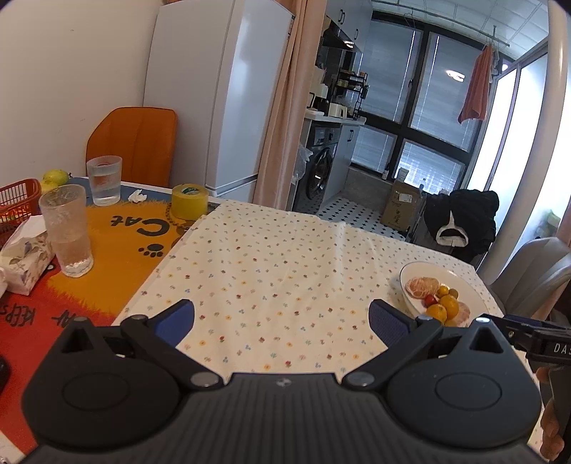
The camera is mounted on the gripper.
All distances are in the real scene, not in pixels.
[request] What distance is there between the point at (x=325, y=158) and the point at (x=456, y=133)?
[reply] 1.55 meters
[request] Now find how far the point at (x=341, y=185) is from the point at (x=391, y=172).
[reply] 0.58 meters
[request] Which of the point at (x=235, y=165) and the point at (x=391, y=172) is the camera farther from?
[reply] the point at (x=391, y=172)
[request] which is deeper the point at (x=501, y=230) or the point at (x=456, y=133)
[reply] the point at (x=456, y=133)
